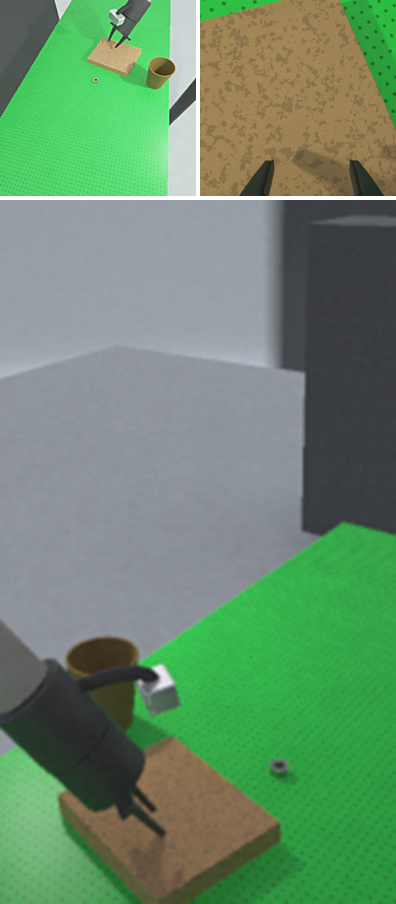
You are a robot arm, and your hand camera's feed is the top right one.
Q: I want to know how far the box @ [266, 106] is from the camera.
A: Close to 5.2 inches.
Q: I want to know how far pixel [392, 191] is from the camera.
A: Close to 5.2 inches.
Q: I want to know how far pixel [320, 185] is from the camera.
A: Close to 5.1 inches.
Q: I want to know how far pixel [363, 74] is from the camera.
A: Close to 5.7 inches.
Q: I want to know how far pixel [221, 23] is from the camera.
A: Close to 5.4 inches.
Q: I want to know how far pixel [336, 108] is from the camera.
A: Close to 5.4 inches.
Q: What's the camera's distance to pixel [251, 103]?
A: About 5.2 inches.
